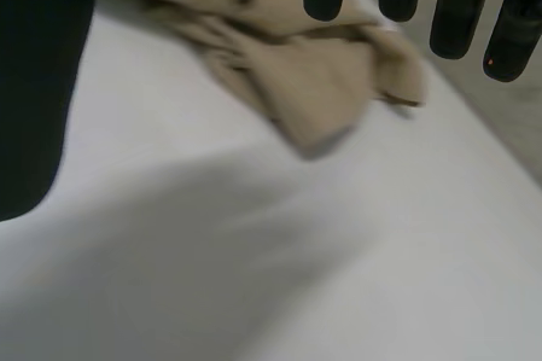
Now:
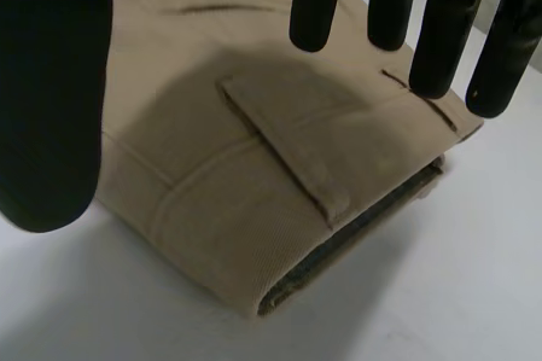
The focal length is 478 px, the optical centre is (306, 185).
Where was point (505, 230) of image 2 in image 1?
[461, 317]
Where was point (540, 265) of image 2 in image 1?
[484, 356]
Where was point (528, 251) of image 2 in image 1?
[477, 341]
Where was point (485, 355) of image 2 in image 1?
out of view
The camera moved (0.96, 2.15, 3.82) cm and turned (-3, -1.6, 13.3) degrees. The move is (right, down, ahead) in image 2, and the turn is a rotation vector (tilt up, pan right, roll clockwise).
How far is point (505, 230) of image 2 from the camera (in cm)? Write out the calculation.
Match in image 1: (461, 317)
Lens distortion: small
With the camera's turn undone = (461, 317) rotated by (3, 1.6, -13.3) degrees = (497, 251)
Disparity in y = 251 - 230 = 21 px
Pixels from centre = 251 - 185 = 66 px
Depth = (focal length * move down - pixels from centre * move ahead) / disparity = (478 * 2.15 - 66 * 3.82) / 21 = (1027.7 - 252.12) / 21 = 775.58 / 21 = 36.9 cm
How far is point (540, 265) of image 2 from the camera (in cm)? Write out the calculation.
Match in image 1: (484, 356)
Lens distortion: small
With the camera's turn undone = (484, 356) rotated by (3, 1.6, -13.3) degrees = (528, 284)
Disparity in y = 284 - 265 = 19 px
Pixels from centre = 284 - 185 = 99 px
Depth = (focal length * move down - pixels from centre * move ahead) / disparity = (478 * 2.15 - 99 * 3.82) / 19 = (1027.7 - 378.18) / 19 = 649.52 / 19 = 34.2 cm
